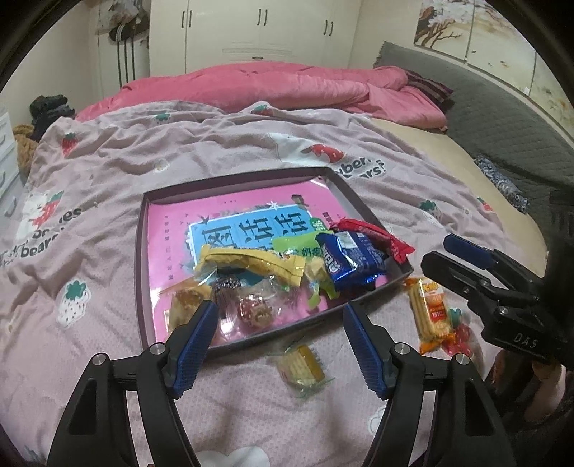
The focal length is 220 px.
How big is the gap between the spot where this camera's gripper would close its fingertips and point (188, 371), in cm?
7.2

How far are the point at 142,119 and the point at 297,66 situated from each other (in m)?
1.205

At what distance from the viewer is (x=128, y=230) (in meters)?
0.247

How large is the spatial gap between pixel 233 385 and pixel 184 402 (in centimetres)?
4.8

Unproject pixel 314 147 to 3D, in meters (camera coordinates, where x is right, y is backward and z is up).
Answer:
(0.062, -0.401, 0.194)

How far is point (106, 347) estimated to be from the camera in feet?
0.489

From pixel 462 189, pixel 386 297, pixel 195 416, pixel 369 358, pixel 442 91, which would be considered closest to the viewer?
pixel 369 358

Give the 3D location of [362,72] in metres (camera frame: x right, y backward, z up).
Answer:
(0.535, -1.072, 1.161)

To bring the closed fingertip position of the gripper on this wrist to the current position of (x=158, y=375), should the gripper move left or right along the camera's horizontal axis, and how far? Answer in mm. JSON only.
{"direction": "left", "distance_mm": 43}

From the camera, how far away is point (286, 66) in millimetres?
1057

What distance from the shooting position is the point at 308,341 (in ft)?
0.663

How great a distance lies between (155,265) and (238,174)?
0.573 ft

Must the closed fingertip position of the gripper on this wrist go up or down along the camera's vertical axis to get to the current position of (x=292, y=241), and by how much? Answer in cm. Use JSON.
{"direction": "up", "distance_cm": 4.0}

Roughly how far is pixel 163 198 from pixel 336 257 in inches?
9.71

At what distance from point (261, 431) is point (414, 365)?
15.2 cm

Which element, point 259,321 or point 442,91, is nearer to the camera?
point 259,321

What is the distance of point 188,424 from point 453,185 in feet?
2.222

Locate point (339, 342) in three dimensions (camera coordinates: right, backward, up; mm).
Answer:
(58, -205, -98)

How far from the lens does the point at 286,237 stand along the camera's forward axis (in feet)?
0.855

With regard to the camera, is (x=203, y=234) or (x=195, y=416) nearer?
(x=195, y=416)

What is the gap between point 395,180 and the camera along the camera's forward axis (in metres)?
0.378

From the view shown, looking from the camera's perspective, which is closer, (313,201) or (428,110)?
(313,201)

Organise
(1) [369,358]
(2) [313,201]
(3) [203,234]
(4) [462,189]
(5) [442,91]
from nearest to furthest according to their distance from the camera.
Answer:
(1) [369,358] < (3) [203,234] < (2) [313,201] < (4) [462,189] < (5) [442,91]

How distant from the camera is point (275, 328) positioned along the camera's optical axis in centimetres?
17.5

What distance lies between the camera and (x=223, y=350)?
16.7cm

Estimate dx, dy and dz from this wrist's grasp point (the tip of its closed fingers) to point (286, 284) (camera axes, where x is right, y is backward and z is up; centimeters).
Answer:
(0.4, -7.1, -0.1)

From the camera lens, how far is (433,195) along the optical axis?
0.373 metres
